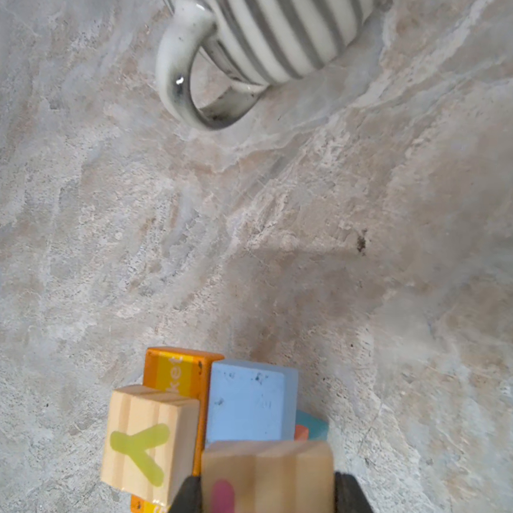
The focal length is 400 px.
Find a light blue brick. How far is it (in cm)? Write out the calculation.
Location: (253, 391)
Opposite edges: (209, 401), (295, 408)
Size in the image = √((295 - 209)² + (408 - 401)²) = 86 px
Physical size ≈ 3.0 cm
Distance = focal length · physical size / size in the image = 400 · 3.0 / 86 = 14.0 cm
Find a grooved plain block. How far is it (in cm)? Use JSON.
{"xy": [265, 482], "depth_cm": 8.9}
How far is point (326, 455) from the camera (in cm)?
9.3
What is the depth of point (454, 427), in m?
0.163
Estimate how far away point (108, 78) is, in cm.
26.1
